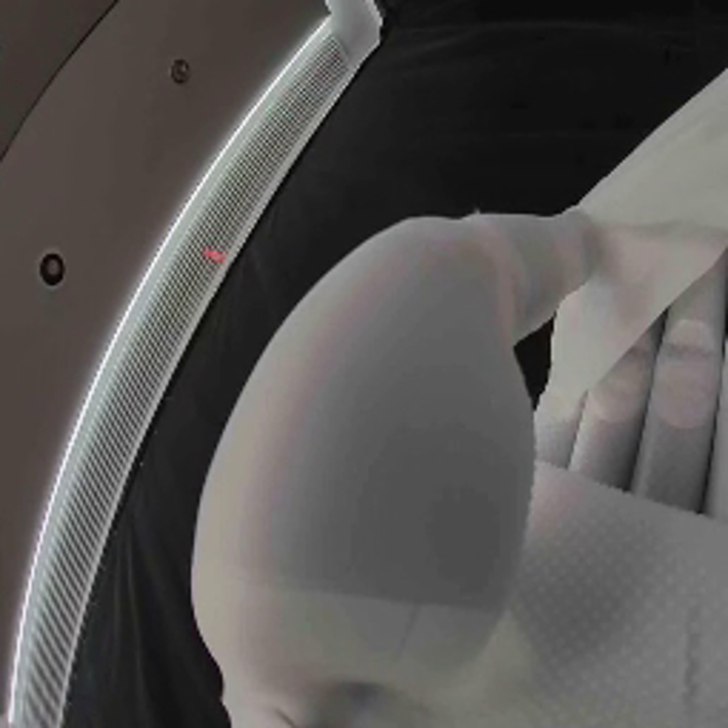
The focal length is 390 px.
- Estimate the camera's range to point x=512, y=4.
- Estimated at 908 millimeters.
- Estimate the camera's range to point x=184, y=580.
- Estimated at 966 millimeters.
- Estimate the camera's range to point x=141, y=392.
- Estimated at 1203 millimeters.
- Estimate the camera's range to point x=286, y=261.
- Estimated at 1117 millimeters.
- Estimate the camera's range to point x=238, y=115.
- Estimated at 1178 millimeters.
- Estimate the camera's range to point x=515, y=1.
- Estimated at 900 millimeters.
